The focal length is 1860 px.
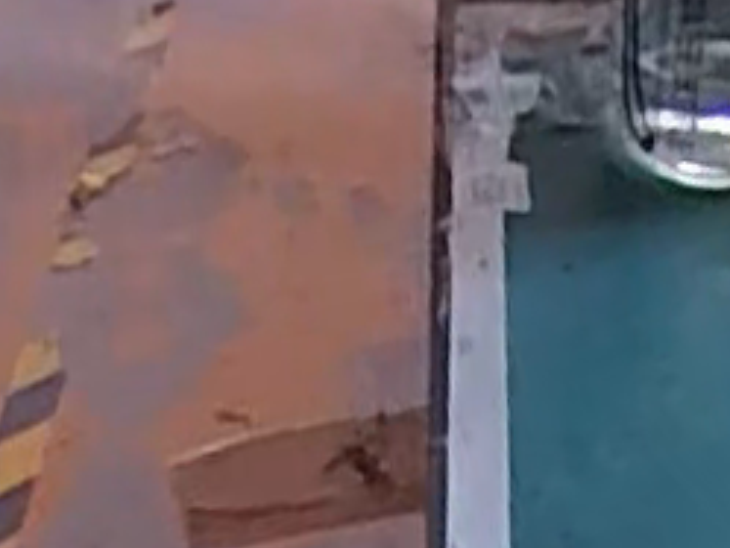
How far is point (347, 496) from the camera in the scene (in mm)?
1421

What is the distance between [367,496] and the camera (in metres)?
1.430

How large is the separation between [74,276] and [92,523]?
39.5 centimetres

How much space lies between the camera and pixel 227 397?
1796 mm

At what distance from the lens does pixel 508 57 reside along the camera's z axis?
83.9 centimetres

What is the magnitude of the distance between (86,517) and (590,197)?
932 mm

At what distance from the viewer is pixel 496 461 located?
64.0 cm

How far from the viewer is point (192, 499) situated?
55.76 inches

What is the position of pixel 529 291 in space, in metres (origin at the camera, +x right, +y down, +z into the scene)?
(0.063, 0.007, 0.715)

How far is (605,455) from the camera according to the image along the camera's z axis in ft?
2.126

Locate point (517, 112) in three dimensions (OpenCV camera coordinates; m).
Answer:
(0.066, -0.070, 0.802)

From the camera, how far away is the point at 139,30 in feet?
7.101

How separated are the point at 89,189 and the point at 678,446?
1.429 metres

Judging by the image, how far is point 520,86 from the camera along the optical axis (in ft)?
2.663

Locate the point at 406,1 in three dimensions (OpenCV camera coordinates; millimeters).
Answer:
(46, -303, 2076)
